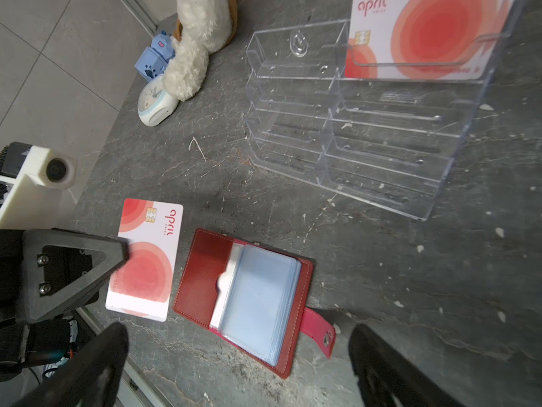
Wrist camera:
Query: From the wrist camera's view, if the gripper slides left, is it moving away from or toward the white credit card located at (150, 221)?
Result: toward
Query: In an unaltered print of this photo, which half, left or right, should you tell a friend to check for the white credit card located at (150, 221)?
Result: left
